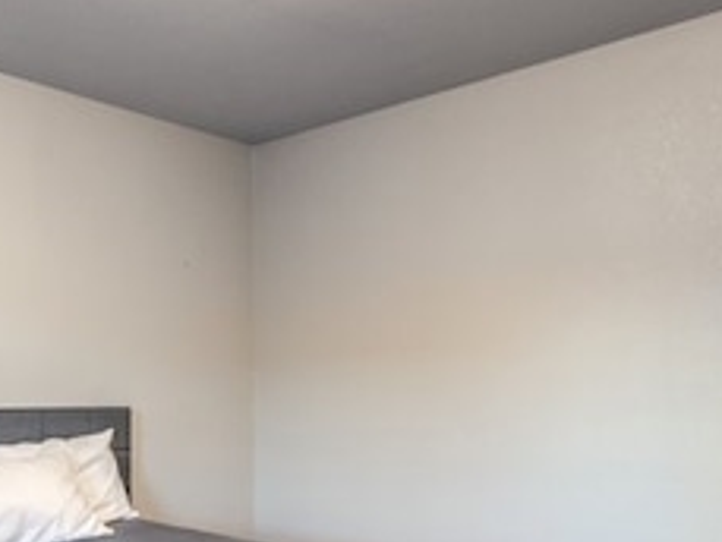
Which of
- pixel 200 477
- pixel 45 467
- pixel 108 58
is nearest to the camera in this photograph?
pixel 45 467

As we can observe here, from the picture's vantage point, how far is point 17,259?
3.42 metres

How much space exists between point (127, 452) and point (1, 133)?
143cm

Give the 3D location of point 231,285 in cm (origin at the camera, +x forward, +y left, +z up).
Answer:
(444, 68, -8)

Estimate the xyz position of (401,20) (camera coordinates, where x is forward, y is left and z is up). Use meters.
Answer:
(3.17, -0.11, 0.84)

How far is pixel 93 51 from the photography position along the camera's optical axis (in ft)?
10.8

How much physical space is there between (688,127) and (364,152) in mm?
1420

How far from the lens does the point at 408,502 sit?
12.5 ft

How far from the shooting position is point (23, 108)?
3519mm

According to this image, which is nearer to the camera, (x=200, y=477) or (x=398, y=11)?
(x=398, y=11)

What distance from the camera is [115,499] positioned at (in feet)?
10.4

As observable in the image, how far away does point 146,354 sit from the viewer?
12.9 feet

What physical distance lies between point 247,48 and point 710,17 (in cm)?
158

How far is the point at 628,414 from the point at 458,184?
118 centimetres

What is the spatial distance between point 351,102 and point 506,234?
3.06 feet

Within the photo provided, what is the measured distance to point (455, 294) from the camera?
150 inches

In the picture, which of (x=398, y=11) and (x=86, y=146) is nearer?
(x=398, y=11)

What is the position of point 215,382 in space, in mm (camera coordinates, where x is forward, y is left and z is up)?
(4262, 736, -561)

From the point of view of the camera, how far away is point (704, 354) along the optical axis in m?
3.19

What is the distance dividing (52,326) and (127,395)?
499 mm

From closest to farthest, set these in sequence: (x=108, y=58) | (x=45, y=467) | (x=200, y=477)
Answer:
(x=45, y=467) → (x=108, y=58) → (x=200, y=477)

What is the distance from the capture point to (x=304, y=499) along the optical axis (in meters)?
4.18
